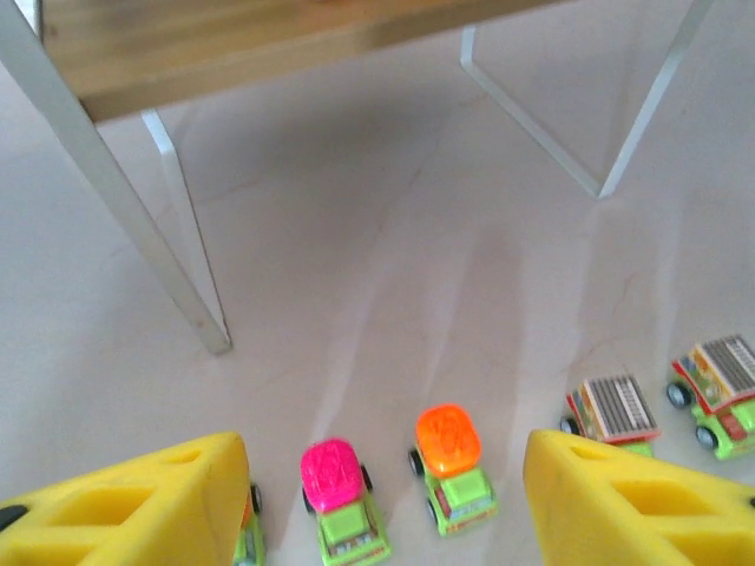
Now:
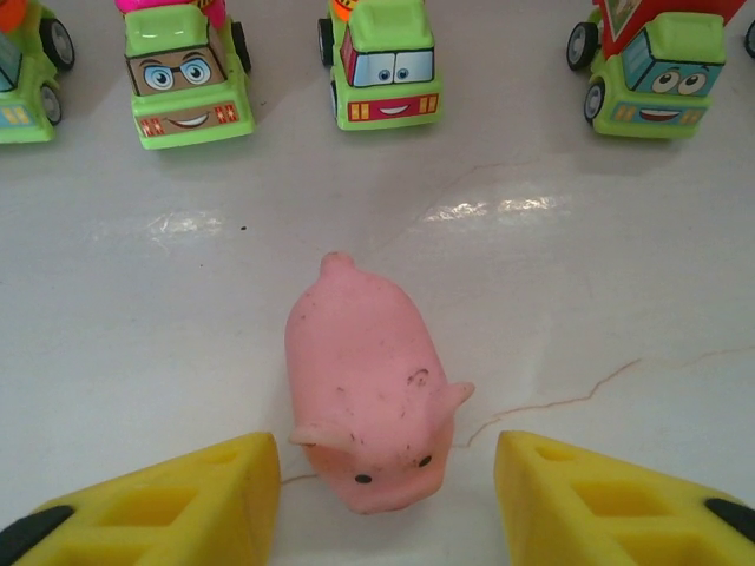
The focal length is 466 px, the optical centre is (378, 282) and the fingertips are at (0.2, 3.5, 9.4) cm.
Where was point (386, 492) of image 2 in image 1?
out of view
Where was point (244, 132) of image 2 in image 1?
[387, 555]
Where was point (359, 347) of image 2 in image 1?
out of view
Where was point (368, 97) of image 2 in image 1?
[457, 522]
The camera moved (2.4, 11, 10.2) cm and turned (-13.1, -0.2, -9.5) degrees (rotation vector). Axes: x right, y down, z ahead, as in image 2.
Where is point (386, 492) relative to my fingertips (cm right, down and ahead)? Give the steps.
Match in image 1: out of view, so can't triangulate
Depth by eye ≈ 8.3 cm
Right of the camera = (x - centre x) · depth / focal length = (386 - 378) · 8.3 / 466 = 0.1 cm
Down from the camera = (y - centre y) · depth / focal length = (492 - 282) · 8.3 / 466 = 3.7 cm
Offset = (right, down, depth) - fingertips = (0.1, 3.7, 8.3) - (0.2, 3.5, 9.4) = (-0.1, 0.2, -1.1) cm
Between the fingers? yes
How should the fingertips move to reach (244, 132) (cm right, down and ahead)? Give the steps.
Match in image 1: (387, 555)
Lens distortion: small
Corrected for the turn = (387, 555) rotated by (13.1, 0.2, 9.5) degrees = (355, 425)
Parallax in y = 425 - 132 = 293 px
Pixels from centre = 425 - 282 = 143 px
Depth = (focal length · move down - pixels from centre · move ahead) / parallax = (466 · 11 - 143 · 10.2) / 293 = (5126 - 1458.6) / 293 = 3667.4 / 293 = 12.5 cm
Right of the camera = (x - centre x) · depth / focal length = (244 - 378) · 12.5 / 466 = -3.6 cm
Down from the camera = (y - centre y) · depth / focal length = (132 - 282) · 12.5 / 466 = -4.0 cm
Offset = (right, down, depth) - fingertips = (-3.6, -4.0, 12.5) - (0.2, 3.5, 9.4) = (-3.8, -7.5, 3.1) cm
Between the fingers? no
